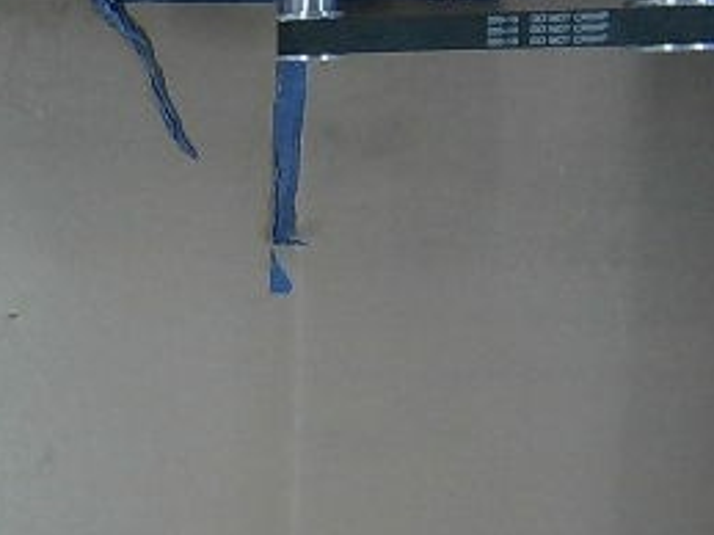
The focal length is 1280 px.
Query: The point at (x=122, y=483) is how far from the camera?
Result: around 44.8 centimeters
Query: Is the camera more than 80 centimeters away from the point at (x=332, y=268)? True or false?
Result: false
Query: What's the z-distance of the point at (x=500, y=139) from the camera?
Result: around 44.7 centimeters
